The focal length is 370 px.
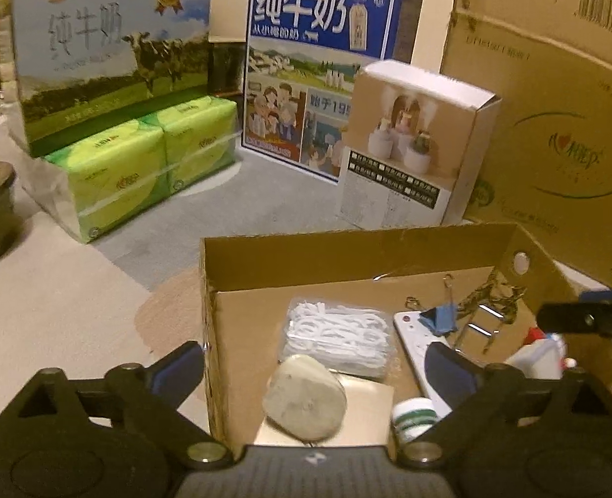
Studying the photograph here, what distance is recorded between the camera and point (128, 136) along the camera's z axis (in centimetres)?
37.1

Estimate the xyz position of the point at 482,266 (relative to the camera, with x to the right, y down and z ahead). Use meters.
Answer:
(0.205, 0.019, 0.396)

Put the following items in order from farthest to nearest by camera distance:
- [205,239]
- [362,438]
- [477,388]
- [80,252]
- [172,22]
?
1. [172,22]
2. [80,252]
3. [205,239]
4. [362,438]
5. [477,388]

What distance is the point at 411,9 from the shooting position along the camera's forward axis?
376mm

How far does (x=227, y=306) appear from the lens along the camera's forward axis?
317 mm

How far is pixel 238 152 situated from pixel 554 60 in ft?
1.544

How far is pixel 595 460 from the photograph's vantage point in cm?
4.3

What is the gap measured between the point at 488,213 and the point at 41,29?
58.9 centimetres

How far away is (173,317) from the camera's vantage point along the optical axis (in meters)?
0.304

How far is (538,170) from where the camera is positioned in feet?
1.294

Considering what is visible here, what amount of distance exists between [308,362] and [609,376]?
27.5cm

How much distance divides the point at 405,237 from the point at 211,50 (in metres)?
0.406

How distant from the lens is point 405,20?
0.374 m

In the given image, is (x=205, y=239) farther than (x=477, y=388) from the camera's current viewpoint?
Yes

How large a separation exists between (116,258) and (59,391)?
0.314 metres

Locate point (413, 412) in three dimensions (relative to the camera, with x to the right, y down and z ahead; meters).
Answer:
(0.072, 0.109, 0.222)

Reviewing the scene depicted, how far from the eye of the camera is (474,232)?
357 millimetres

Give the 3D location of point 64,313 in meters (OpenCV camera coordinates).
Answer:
(-0.225, 0.059, 0.286)

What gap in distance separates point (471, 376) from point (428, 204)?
29.1cm

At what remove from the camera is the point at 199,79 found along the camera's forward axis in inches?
18.51

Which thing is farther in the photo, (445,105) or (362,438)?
(445,105)

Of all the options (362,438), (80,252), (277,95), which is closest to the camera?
(362,438)

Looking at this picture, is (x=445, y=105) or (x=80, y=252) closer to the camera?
(x=445, y=105)
